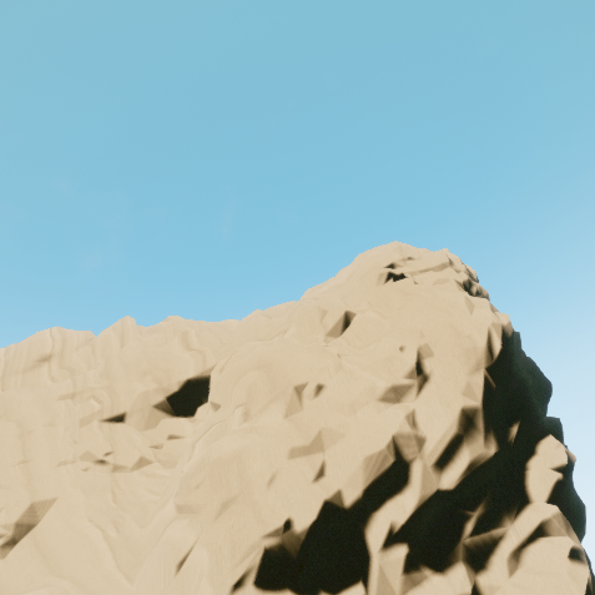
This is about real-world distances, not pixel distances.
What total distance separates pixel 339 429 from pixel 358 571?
342cm

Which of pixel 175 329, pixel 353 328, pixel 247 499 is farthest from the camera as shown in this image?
pixel 175 329

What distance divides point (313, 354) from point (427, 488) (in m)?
5.10

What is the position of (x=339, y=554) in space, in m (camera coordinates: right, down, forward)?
(1.05, 6.68, 10.39)

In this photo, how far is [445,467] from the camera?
1143cm

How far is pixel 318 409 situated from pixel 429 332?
4965mm

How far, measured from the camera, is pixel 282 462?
11.0 metres

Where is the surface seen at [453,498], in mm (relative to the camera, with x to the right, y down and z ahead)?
(4212, 5567, 11390)

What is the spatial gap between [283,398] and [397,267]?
9.51 m

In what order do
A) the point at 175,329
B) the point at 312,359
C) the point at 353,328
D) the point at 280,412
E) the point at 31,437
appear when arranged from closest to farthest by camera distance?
the point at 280,412 < the point at 312,359 < the point at 353,328 < the point at 31,437 < the point at 175,329

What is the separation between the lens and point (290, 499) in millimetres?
10230

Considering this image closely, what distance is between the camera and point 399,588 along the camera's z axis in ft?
33.3

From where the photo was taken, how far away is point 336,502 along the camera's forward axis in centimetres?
1048

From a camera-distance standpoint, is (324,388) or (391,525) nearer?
(391,525)

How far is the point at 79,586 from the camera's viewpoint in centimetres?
1055

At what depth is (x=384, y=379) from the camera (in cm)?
1251

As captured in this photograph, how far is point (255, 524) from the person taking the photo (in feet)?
32.2

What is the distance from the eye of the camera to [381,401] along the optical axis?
12.2m

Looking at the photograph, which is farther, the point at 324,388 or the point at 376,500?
the point at 324,388

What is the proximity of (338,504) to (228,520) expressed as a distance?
2.87 metres

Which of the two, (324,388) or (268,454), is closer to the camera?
(268,454)

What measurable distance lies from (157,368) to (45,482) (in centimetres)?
638

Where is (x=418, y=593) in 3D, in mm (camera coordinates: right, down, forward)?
(2937, 7358, 10150)
